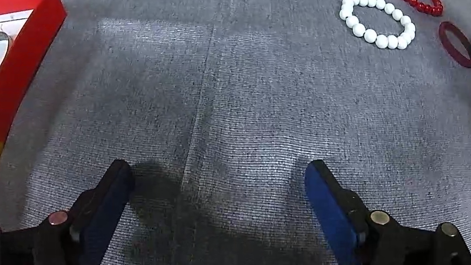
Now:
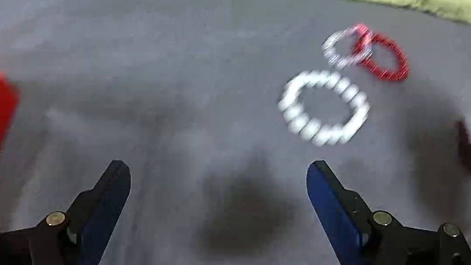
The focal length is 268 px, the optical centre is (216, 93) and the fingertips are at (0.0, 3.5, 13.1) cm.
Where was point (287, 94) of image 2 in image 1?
[345, 7]
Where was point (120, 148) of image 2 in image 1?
[184, 50]
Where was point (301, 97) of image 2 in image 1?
[356, 12]
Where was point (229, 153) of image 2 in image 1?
[299, 52]
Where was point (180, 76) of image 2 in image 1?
out of view
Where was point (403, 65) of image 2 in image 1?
[437, 3]
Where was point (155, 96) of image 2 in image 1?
[218, 6]
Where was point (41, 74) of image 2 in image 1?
out of view
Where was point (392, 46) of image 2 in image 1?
out of view
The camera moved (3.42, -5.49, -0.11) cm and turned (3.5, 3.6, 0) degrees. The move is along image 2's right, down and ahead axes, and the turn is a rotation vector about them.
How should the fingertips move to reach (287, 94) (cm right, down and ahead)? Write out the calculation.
In image 1: (345, 7)
Lens distortion: too large to triangulate
Estimated depth ≈ 19.4 cm
Right of the camera ≈ 5.3 cm
Down from the camera ≈ 0.1 cm
Offset = (right, down, depth) - fingertips = (5.3, 0.1, 19.4) - (0.0, 3.5, 13.1) = (5.3, -3.4, 6.3) cm
Would closing now pinch that exact spot? no
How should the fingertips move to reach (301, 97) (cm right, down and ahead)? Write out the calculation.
In image 1: (356, 12)
Lens distortion: too large to triangulate
Estimated depth ≈ 19.8 cm
Right of the camera ≈ 6.5 cm
Down from the camera ≈ 0.3 cm
Offset = (right, down, depth) - fingertips = (6.5, 0.3, 19.8) - (0.0, 3.5, 13.1) = (6.5, -3.2, 6.7) cm
Would closing now pinch that exact spot? no
